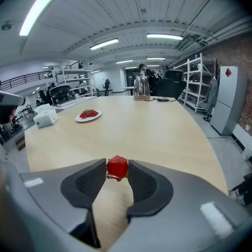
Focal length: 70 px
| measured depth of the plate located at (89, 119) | 0.347 m |
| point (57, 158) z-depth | 0.158 m |
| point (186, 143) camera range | 0.196 m |
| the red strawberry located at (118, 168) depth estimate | 0.099 m |
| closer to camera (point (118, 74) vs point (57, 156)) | Point (57, 156) |
